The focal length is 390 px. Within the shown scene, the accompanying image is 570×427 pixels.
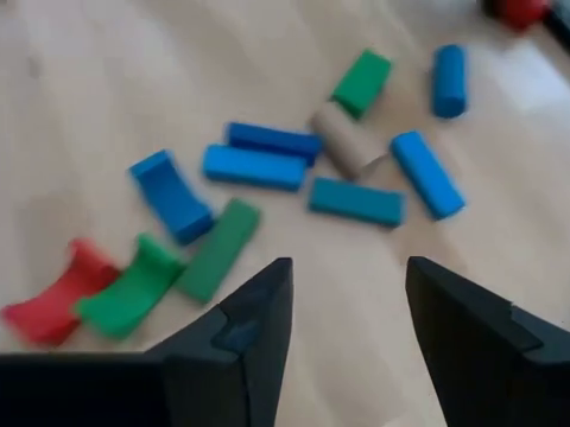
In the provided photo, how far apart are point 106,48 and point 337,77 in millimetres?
207

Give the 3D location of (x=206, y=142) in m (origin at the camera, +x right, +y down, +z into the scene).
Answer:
(-0.063, -0.057, 0.317)

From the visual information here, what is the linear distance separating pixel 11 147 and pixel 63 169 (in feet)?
0.147

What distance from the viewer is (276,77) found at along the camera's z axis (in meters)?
0.347

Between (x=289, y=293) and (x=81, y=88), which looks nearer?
(x=289, y=293)

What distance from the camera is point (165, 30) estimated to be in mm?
363

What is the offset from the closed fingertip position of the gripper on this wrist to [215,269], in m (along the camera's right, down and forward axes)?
(-0.065, 0.019, 0.155)

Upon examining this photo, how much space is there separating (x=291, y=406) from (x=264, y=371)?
0.641 ft

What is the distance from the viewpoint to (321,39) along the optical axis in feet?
1.209

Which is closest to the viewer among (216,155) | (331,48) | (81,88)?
(216,155)

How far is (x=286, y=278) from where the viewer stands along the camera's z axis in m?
0.091

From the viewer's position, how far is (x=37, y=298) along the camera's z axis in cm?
24.6

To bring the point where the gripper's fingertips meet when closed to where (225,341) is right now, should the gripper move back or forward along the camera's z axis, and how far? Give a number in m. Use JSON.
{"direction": "back", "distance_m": 0.045}

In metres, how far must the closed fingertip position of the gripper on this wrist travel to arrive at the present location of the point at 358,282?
0.175

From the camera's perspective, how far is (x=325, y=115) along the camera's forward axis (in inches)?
11.99

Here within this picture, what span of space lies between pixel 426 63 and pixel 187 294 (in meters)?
0.303

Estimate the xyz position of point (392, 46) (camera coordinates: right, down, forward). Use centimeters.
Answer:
(10.6, -16.4, 37.0)

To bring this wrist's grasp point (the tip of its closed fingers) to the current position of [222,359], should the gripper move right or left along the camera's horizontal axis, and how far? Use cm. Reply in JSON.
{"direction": "left", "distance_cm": 2.7}

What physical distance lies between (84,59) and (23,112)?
67 millimetres

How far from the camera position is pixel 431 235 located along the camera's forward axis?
294 mm

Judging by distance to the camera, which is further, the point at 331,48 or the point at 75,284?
the point at 331,48

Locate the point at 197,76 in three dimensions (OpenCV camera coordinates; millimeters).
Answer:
(-76, -120, 343)

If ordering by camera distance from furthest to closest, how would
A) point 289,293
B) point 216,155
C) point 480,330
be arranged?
point 216,155 → point 289,293 → point 480,330

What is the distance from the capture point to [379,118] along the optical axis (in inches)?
13.21

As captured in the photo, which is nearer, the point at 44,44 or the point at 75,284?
the point at 75,284

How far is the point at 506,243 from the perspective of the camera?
0.962 ft

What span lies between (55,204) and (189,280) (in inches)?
4.71
